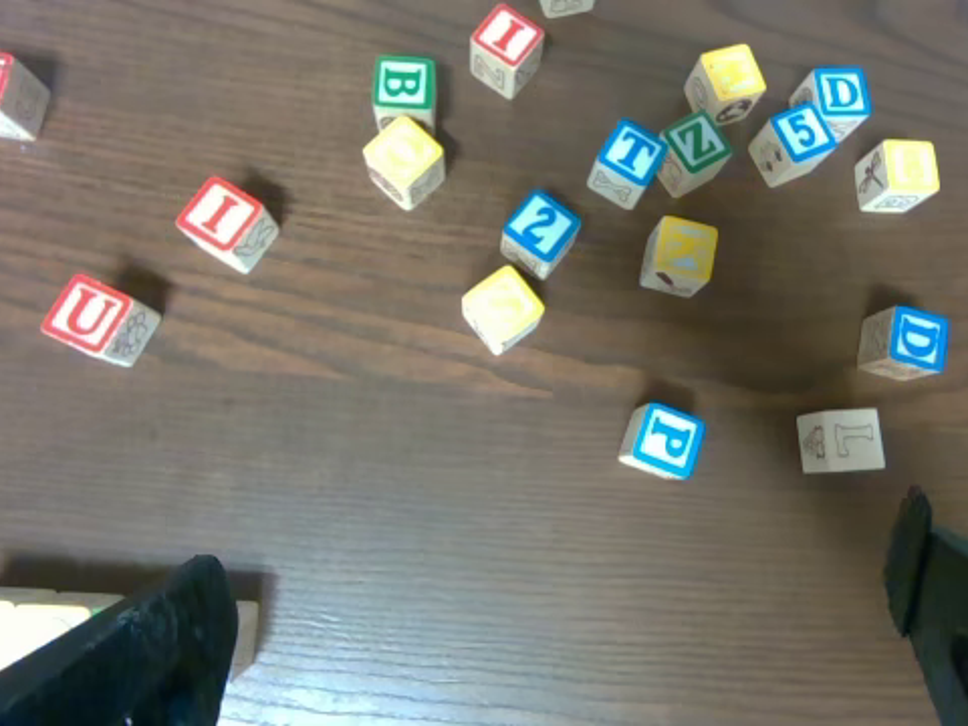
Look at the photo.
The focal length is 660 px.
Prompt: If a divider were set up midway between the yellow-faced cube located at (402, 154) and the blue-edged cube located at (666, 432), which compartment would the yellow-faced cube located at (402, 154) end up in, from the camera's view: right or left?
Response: left

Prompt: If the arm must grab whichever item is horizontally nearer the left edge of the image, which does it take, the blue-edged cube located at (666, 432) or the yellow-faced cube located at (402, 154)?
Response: the yellow-faced cube

